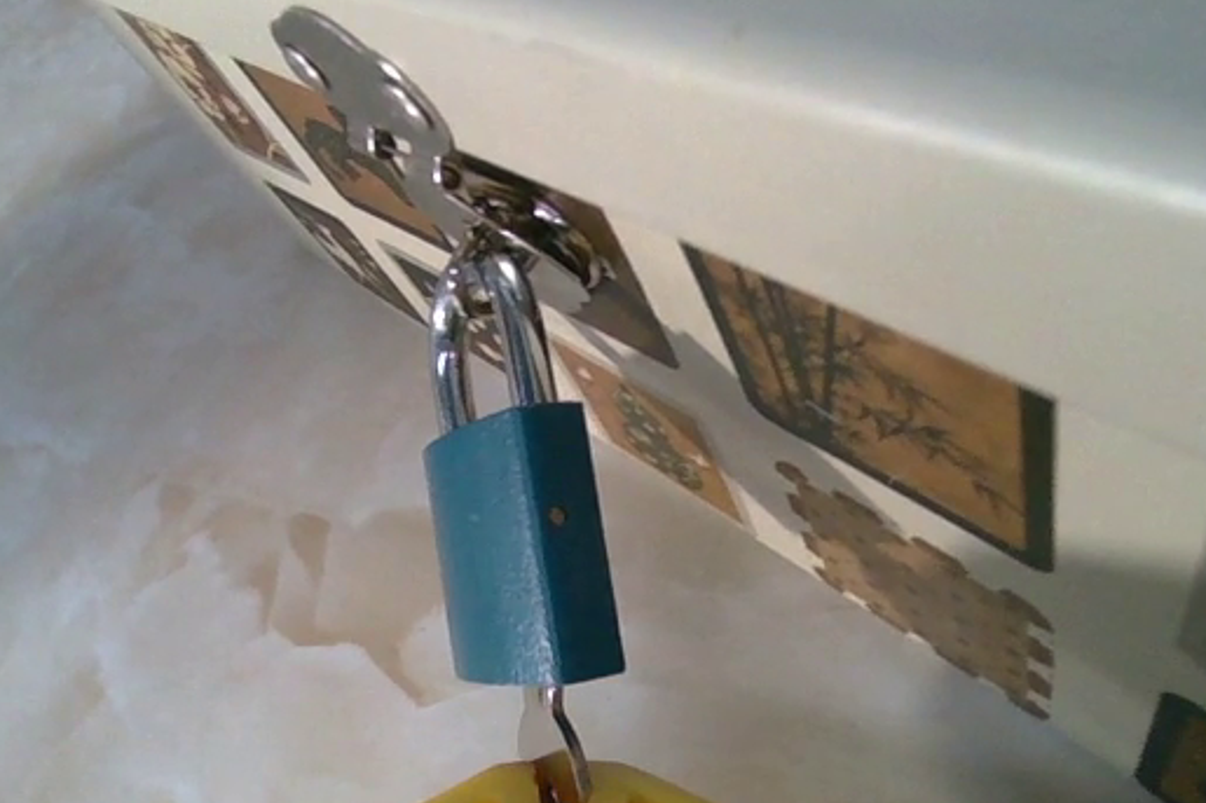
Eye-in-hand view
<question>What's the distance from my viewpoint to the padlock at pixel (525, 570)? No need to be exact.</question>
<answer>3 in</answer>
